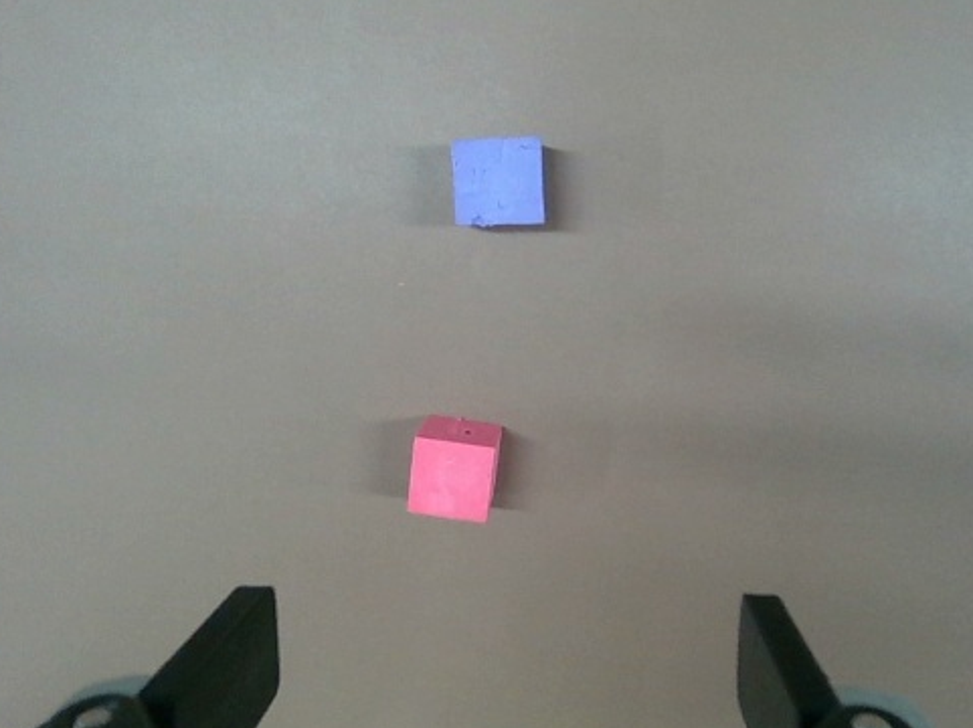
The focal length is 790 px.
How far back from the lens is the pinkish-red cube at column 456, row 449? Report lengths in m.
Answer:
0.57m from the camera.
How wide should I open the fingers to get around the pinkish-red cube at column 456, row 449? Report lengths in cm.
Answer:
It measures about 6cm.
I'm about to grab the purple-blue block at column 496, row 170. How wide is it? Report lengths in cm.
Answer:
Looks like 6cm.
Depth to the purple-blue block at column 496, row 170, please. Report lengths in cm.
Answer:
I'd say 54cm.
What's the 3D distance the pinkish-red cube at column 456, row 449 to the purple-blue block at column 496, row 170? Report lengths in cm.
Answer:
Around 20cm, point to point.
